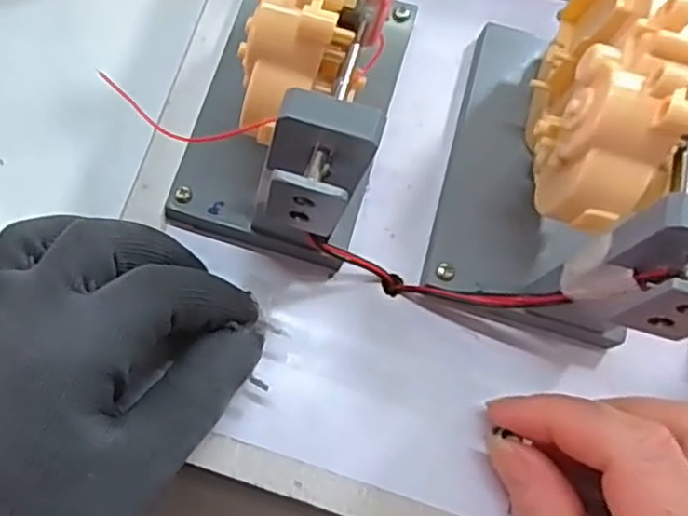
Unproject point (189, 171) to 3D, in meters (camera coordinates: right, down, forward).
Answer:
(-0.059, -0.032, 0.241)

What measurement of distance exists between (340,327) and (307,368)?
0.02 meters

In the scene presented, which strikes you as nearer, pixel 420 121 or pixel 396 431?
pixel 396 431

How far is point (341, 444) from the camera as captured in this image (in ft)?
0.75

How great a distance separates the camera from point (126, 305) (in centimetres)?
19.0

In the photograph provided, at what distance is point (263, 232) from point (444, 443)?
9.7cm

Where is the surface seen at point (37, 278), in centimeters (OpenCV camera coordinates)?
(-9.9, 0.7, 19.4)

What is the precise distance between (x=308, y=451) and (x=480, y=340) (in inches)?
2.96

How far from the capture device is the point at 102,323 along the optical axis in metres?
0.18

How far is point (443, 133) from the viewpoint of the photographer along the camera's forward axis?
0.934ft

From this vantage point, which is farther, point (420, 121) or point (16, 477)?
point (420, 121)

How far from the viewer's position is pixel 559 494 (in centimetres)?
22.0

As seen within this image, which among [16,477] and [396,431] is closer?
[16,477]

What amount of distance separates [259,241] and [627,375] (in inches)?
5.43

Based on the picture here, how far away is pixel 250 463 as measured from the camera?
0.22m

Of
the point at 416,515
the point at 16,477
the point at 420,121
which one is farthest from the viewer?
the point at 420,121

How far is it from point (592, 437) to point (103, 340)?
144 mm

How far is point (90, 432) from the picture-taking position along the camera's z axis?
0.18 metres

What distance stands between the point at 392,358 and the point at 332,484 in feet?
0.17

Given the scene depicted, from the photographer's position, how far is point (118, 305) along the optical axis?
190 millimetres

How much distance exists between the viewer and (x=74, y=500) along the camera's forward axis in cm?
17.6

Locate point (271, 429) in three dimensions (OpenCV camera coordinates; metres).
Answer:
(-0.027, 0.060, 0.225)

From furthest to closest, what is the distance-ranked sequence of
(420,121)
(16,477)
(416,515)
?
(420,121)
(416,515)
(16,477)
